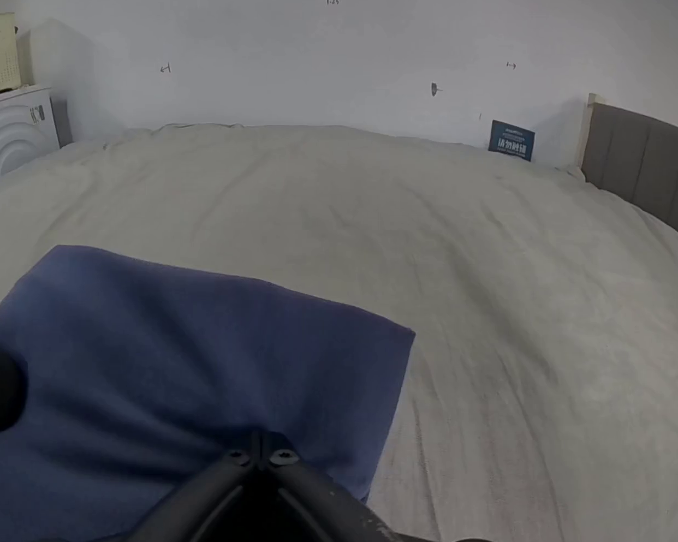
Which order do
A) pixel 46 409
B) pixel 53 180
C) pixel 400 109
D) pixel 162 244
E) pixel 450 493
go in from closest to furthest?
pixel 46 409 < pixel 450 493 < pixel 162 244 < pixel 53 180 < pixel 400 109

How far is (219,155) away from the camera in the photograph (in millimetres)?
500

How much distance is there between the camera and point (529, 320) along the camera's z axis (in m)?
0.200

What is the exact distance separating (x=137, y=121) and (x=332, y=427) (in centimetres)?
141.4

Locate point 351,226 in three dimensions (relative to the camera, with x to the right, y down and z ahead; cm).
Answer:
(1.2, -4.0, 28.3)

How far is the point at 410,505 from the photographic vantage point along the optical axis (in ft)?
0.324

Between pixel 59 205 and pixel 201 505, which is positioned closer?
pixel 201 505

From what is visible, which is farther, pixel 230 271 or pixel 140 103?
pixel 140 103

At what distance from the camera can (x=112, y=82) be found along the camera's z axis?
0.921 meters

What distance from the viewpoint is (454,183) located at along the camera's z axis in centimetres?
44.6

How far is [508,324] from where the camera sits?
0.194 metres

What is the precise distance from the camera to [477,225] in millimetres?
322

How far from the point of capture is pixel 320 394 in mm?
110

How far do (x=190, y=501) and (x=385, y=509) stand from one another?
3.12 inches

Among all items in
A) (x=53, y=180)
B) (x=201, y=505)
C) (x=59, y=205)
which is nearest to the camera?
(x=201, y=505)

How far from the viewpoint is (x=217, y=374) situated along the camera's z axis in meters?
0.102

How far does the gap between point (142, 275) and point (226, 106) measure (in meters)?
1.122

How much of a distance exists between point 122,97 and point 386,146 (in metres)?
1.132

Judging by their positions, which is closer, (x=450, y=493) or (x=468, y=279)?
(x=450, y=493)

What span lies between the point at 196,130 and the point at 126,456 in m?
0.996

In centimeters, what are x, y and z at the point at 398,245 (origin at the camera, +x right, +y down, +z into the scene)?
(5.1, -2.2, 26.3)

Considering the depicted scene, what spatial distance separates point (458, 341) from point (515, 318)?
0.193 feet

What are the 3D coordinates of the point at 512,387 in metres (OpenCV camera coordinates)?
(0.100, 0.061, 0.151)
